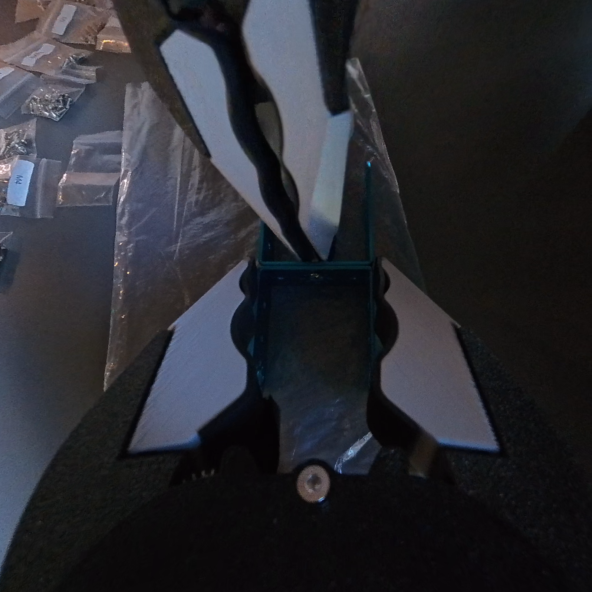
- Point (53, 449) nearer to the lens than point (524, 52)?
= Yes.
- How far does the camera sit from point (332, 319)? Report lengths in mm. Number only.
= 159
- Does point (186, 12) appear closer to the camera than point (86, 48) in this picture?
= Yes.
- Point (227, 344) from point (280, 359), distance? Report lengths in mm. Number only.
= 74
